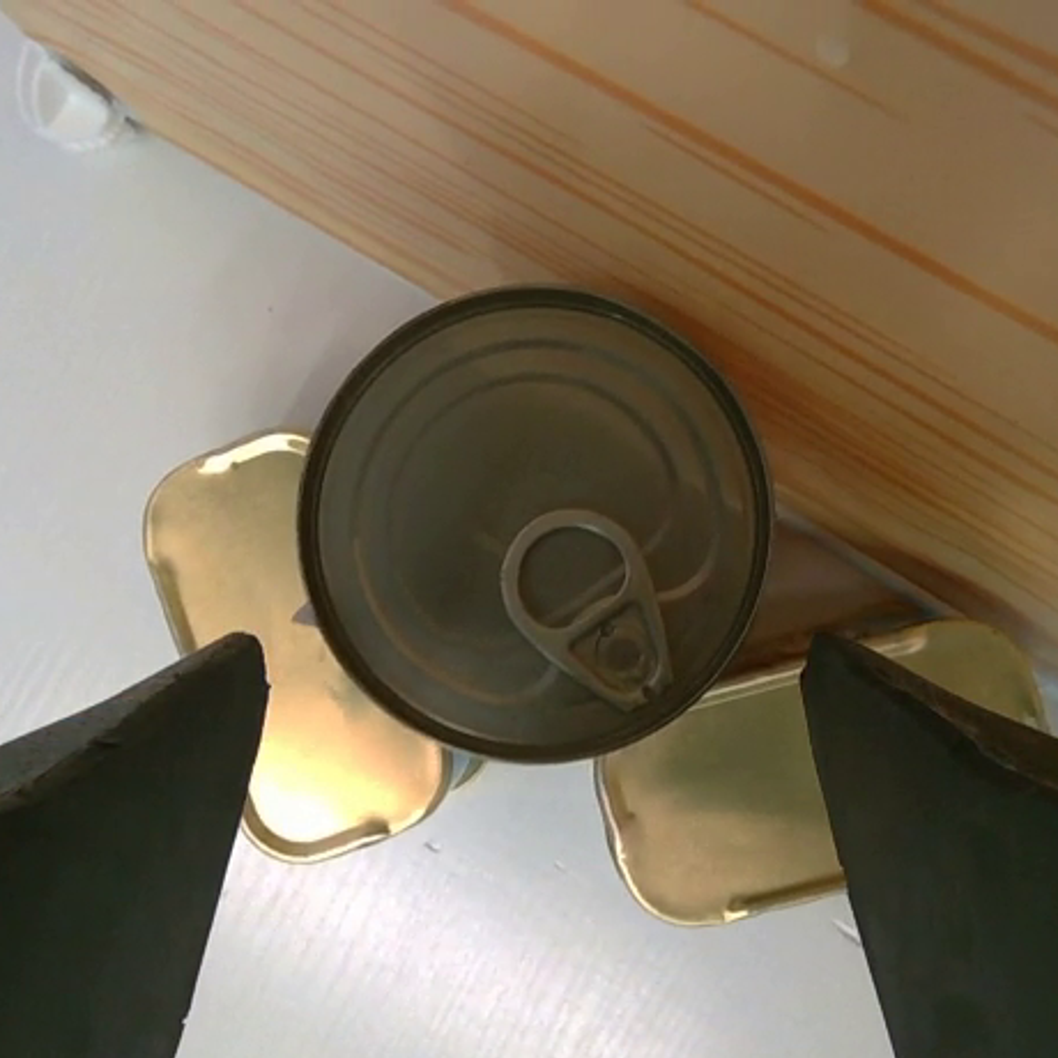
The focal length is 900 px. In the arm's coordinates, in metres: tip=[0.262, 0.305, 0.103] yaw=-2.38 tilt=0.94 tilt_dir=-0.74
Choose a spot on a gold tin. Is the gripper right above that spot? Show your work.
Gold tin: pixel (343, 776)
Going straight down, the gripper lands at: (531, 653)
Error right in the picture ≈ -0.047 m
Error up in the picture ≈ -0.031 m
Picture right, in the arm's axes = (cos(yaw), sin(yaw)) = (cos(-2.38), sin(-2.38)) = (-0.724, -0.690)
Picture up, in the arm's axes = (-sin(yaw), cos(yaw)) = (0.690, -0.724)
Move = error right × picture right + error up × picture up = -0.047 × (-0.724, -0.690) + (-0.031) × (0.690, -0.724) = (0.013, 0.055) m
Target = tip + move = (0.262, 0.305) + (0.013, 0.055) = (0.275, 0.360) m
Distance to move = √(0.013² + 0.055²) = 0.057 m
Lined up (within 0.02 m)? 0.057 ≥ 0.02, so no
